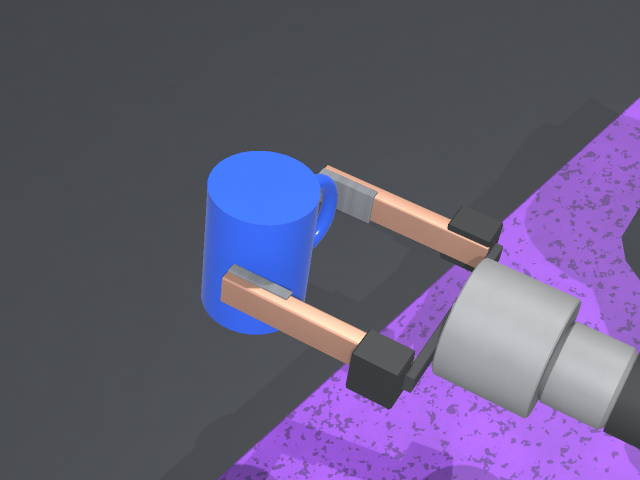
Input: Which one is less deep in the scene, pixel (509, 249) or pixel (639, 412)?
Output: Pixel (639, 412)
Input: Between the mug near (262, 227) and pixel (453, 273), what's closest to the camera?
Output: The mug near (262, 227)
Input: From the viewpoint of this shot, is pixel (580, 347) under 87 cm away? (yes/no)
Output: Yes
